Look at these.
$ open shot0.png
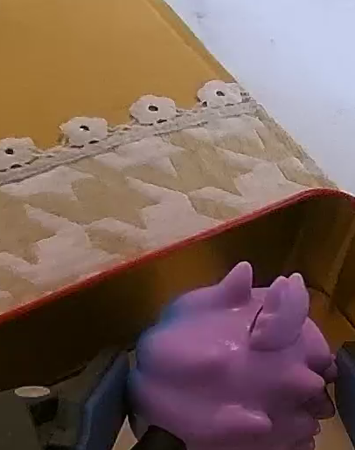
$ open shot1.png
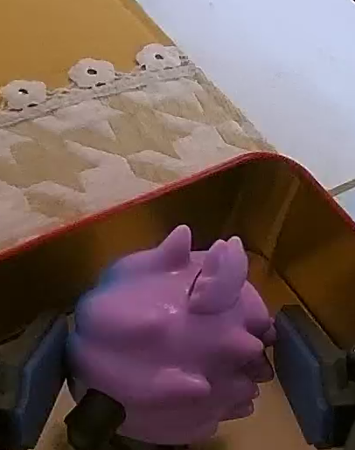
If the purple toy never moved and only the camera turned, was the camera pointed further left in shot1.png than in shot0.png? no
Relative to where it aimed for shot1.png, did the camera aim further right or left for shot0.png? left
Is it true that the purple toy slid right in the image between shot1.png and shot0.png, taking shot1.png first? yes
